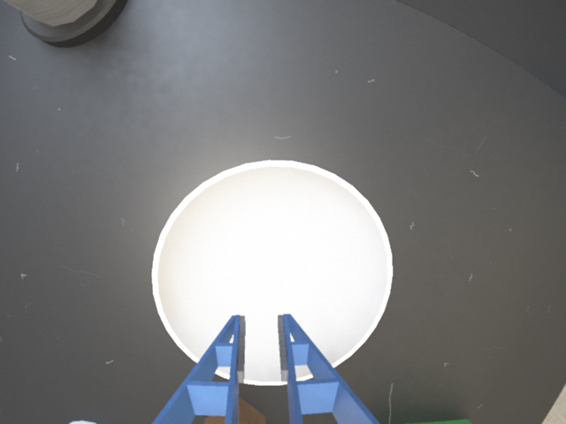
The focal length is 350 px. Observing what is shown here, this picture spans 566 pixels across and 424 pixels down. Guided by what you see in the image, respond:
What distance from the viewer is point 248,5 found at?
21.4 centimetres

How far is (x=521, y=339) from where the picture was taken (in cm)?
29.6

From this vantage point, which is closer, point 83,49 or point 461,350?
point 83,49

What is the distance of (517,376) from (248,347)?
12.80 inches

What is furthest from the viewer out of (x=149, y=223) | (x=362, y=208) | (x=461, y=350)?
(x=461, y=350)

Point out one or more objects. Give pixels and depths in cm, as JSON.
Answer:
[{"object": "bowl", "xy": [272, 264], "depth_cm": 24.3}]

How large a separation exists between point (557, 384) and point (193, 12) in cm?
59.3

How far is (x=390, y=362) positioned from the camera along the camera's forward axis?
27.6cm

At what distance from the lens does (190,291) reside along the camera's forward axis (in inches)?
8.74

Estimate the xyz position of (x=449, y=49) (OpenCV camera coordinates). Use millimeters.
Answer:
(136, -130, 236)

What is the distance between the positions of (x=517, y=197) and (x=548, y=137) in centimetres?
7.3

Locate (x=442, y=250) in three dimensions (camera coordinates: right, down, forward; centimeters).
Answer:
(13.2, 3.1, 26.3)

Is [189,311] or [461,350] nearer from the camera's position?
[189,311]

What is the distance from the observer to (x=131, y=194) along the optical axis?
22.6 cm

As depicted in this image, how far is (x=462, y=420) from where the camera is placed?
304 mm

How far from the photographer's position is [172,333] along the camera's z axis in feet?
0.639

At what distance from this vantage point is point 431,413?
0.296 m

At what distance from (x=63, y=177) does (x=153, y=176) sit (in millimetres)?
72
